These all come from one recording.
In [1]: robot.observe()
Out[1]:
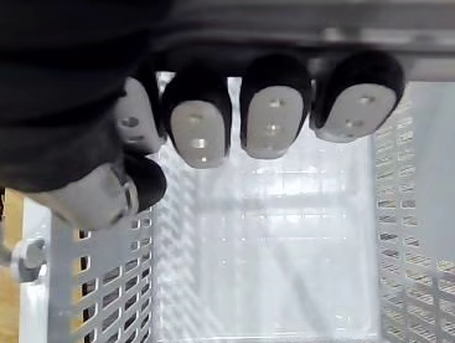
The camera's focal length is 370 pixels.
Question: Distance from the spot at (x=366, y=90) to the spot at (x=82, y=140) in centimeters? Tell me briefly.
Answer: Looks like 5.8 centimeters.

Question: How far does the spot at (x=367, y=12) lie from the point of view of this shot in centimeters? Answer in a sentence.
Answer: That's 7.0 centimeters.

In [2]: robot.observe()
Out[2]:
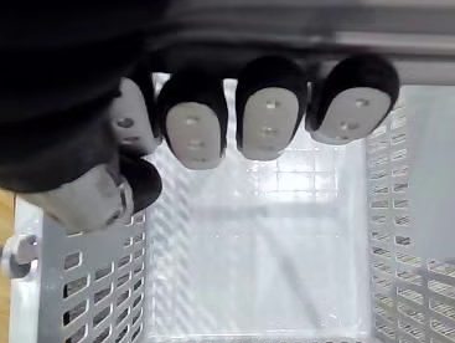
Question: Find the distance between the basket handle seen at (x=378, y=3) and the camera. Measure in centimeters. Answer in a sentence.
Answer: It's 7.6 centimeters away.

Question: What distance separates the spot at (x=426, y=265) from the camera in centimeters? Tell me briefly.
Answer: 27.2 centimeters, roughly.

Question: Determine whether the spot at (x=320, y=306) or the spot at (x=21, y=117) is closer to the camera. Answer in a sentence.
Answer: The spot at (x=21, y=117) sits closer.

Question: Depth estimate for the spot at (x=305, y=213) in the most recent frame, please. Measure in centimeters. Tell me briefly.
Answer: 37.7 centimeters from the camera.

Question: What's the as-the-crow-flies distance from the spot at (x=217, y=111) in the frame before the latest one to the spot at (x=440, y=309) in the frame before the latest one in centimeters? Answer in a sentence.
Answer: They're about 25.6 centimeters apart.

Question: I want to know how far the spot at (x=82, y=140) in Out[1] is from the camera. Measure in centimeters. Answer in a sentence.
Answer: That's 6.7 centimeters.

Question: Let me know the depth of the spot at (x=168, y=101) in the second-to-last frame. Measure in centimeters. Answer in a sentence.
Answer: It's roughly 8.4 centimeters from the lens.

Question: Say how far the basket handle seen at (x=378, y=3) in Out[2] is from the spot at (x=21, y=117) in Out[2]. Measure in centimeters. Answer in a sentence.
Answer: My estimate is 7.0 centimeters.

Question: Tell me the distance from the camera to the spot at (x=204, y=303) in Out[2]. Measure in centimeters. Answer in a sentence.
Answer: It's about 35.1 centimeters away.

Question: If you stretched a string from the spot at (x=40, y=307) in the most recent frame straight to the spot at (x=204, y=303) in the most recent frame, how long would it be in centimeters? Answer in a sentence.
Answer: That's roughly 21.2 centimeters.

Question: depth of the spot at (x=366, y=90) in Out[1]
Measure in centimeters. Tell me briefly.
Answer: Estimated at 8.0 centimeters.

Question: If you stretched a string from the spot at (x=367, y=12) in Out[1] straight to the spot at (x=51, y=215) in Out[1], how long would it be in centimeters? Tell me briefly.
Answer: 14.6 centimeters

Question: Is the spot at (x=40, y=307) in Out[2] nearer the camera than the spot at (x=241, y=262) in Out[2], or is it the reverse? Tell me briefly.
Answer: Should be the spot at (x=40, y=307) in Out[2].

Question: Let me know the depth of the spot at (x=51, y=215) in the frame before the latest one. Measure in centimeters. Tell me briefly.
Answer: Somewhere near 16.1 centimeters.

